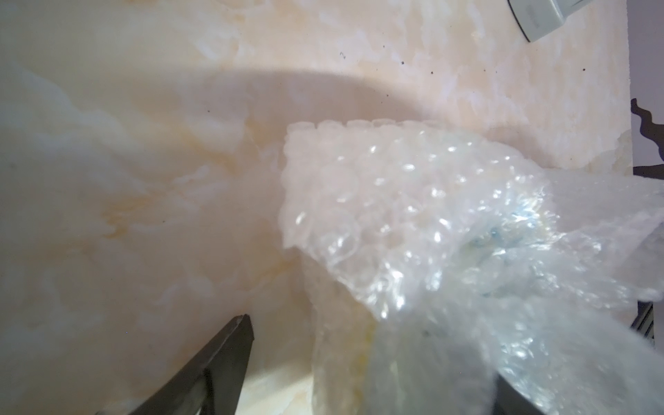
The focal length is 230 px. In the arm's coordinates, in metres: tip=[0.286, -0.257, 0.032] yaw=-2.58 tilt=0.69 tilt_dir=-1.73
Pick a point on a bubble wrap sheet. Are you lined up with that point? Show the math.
Bubble wrap sheet: pixel (439, 322)
Where the gripper would land if lowered straight down: (314, 315)
Offset right in the image ~ 0.020 m
Offset up in the image ~ 0.013 m, after correcting for the viewing angle (in raw pixels, the point is below the landing spot)
Image right, in the arm's axes = (cos(yaw), sin(yaw)) = (cos(-2.58), sin(-2.58)) = (-0.846, -0.533)
Image up, in the arm's axes = (-sin(yaw), cos(yaw)) = (0.533, -0.846)
Move = offset right * image right + offset up * image up = 0.020 * (-0.846, -0.533) + 0.013 * (0.533, -0.846) = (-0.010, -0.022) m
New position = tip + move = (0.286, -0.257) + (-0.010, -0.022) = (0.276, -0.279) m
Distance to move = sqrt((-0.010)**2 + (-0.022)**2) = 0.024 m
Lined up (within 0.02 m)? 0.024 >= 0.02, so no
